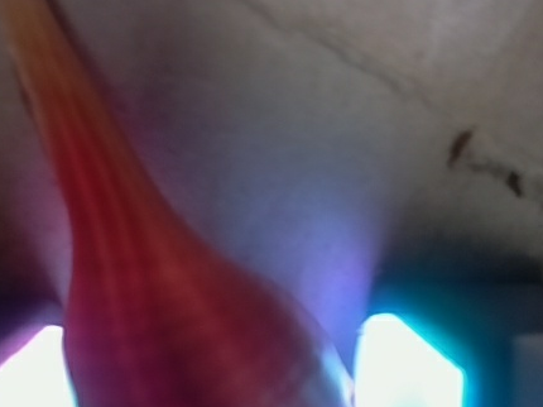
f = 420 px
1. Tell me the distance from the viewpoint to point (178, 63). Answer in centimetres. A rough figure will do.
6 centimetres.
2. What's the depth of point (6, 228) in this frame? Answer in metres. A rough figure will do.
0.06 metres.
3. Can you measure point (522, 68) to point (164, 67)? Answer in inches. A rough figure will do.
2 inches.
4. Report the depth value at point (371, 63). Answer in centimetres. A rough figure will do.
6 centimetres.
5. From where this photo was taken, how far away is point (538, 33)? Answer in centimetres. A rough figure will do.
6 centimetres.
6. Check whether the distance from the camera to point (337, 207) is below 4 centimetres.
Nope.
